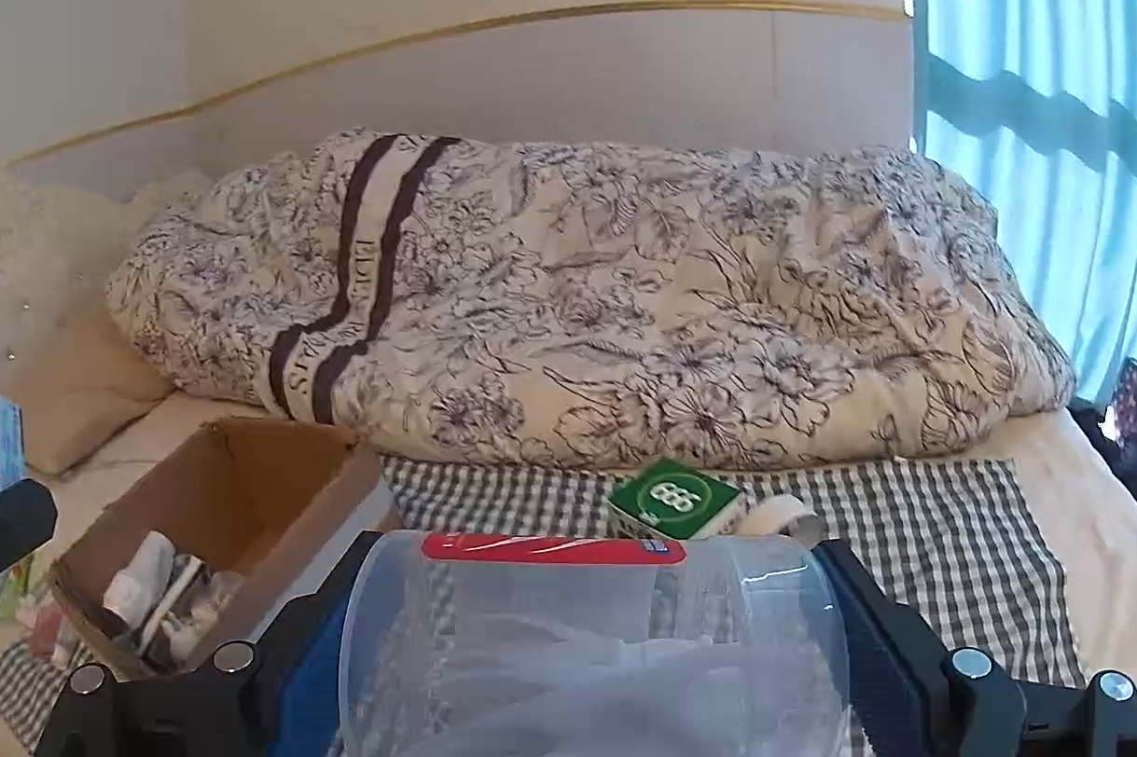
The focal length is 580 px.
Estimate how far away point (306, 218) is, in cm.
90.3
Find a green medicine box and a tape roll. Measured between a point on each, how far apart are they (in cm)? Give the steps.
Green medicine box: pixel (669, 500), depth ≈ 46.0 cm
Tape roll: pixel (783, 513), depth ≈ 43.1 cm
Offset across the image ≈ 8.8 cm
Depth offset = 46.0 - 43.1 = 2.9 cm
Straight-line distance = sqrt(offset across the image^2 + depth offset^2) = sqrt(8.8^2 + 2.9^2) = 9.3 cm
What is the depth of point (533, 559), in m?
0.10
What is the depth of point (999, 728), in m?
0.05
